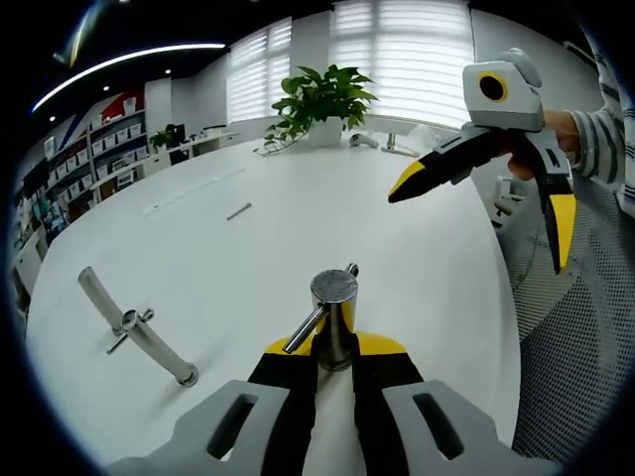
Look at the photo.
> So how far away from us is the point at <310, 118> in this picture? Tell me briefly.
I'd estimate 0.671 m.
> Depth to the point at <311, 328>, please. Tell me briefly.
The depth is 0.081 m.
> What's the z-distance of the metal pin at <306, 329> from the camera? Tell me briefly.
About 0.080 m from the camera.
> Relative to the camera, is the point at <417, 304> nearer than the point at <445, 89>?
yes
